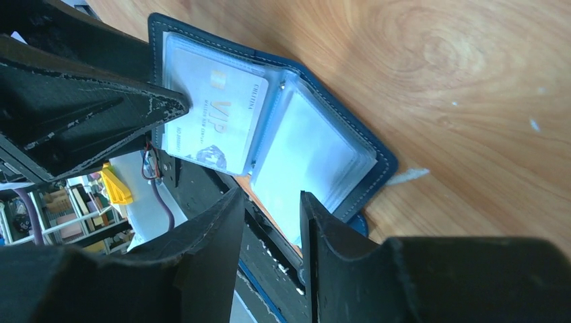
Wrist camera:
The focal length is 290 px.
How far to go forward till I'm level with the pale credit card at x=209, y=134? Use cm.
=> I'd say 5.2 centimetres.
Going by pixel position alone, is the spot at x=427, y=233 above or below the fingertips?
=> In the frame, the spot at x=427, y=233 is below the fingertips.
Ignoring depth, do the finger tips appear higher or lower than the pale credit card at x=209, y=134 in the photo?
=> The finger tips are lower in the photo.
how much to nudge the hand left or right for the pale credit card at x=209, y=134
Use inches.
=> 1.7 inches left or so.
